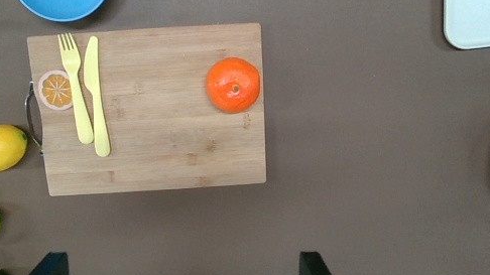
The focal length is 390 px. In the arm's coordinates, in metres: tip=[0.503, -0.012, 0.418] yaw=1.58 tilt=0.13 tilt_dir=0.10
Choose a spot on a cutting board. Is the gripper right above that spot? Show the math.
Cutting board: at (173, 141)
Going straight down, the gripper lands at: (199, 96)
Gap right in the picture ≈ -0.039 m
Gap up in the picture ≈ -0.066 m
Picture right, in the arm's axes = (cos(yaw), sin(yaw)) = (cos(1.58), sin(1.58)) = (-0.009, 1.000)
Picture up, in the arm's axes = (-sin(yaw), cos(yaw)) = (-1.000, -0.009)
Move = gap right × picture right + gap up × picture up = -0.039 × (-0.009, 1.000) + (-0.066) × (-1.000, -0.009) = (0.066, -0.038) m
New position = tip + move = (0.503, -0.012) + (0.066, -0.038) = (0.569, -0.050) m
Length of the move = √(0.066² + (-0.038)²) = 0.076 m
Lined up (within 0.02 m)? 0.076 ≥ 0.02, so no
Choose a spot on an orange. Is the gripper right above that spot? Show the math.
Orange: at (232, 79)
Going straight down, the gripper lands at: (199, 96)
Gap right in the picture ≈ 0.044 m
Gap up in the picture ≈ 0.031 m
Picture right, in the arm's axes = (cos(yaw), sin(yaw)) = (cos(1.58), sin(1.58)) = (-0.009, 1.000)
Picture up, in the arm's axes = (-sin(yaw), cos(yaw)) = (-1.000, -0.009)
Move = gap right × picture right + gap up × picture up = 0.044 × (-0.009, 1.000) + 0.031 × (-1.000, -0.009) = (-0.031, 0.044) m
New position = tip + move = (0.503, -0.012) + (-0.031, 0.044) = (0.472, 0.032) m
Length of the move = √((-0.031)² + 0.044²) = 0.054 m
Lined up (within 0.02 m)? 0.054 ≥ 0.02, so no
